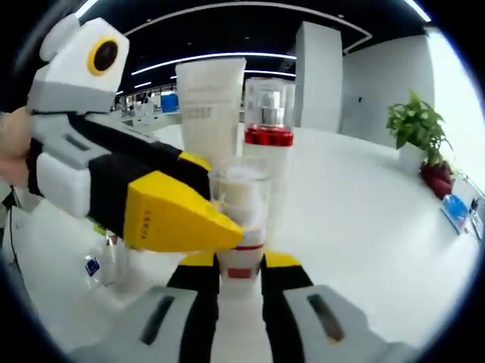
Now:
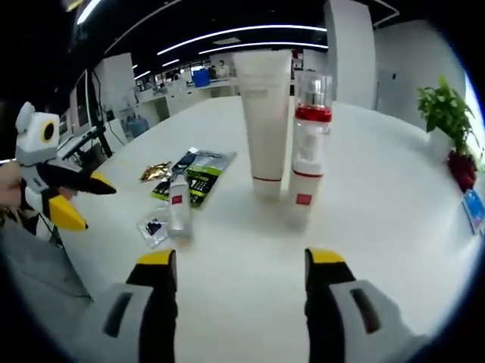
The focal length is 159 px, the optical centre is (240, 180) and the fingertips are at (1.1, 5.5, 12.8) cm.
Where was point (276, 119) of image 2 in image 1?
[222, 145]
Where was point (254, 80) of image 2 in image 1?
[200, 95]
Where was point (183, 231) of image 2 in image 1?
[117, 281]
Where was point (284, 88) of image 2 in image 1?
[234, 104]
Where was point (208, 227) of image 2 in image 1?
[151, 268]
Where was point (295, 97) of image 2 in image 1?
[246, 118]
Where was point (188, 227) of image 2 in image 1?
[120, 274]
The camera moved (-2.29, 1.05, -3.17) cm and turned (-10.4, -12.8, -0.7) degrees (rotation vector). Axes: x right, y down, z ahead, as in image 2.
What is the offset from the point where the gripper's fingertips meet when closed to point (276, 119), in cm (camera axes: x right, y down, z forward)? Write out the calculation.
Same point in image 1: (222, 145)
Lens distortion: too large to triangulate
Estimated depth ≈ 15.4 cm
Right of the camera ≈ 3.7 cm
Down from the camera ≈ -6.3 cm
From the fingertips = (right, down, depth) - fingertips = (3.7, -6.3, 15.4) - (1.1, 5.5, 12.8) = (2.6, -11.8, 2.6) cm
Is that point where the fingertips would close? no
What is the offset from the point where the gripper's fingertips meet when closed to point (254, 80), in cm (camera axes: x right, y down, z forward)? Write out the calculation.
Same point in image 1: (200, 95)
Lens distortion: too large to triangulate
Estimated depth ≈ 13.5 cm
Right of the camera ≈ 1.3 cm
Down from the camera ≈ -10.0 cm
From the fingertips = (right, down, depth) - fingertips = (1.3, -10.0, 13.5) - (1.1, 5.5, 12.8) = (0.2, -15.5, 0.7) cm
Is that point where the fingertips would close? no
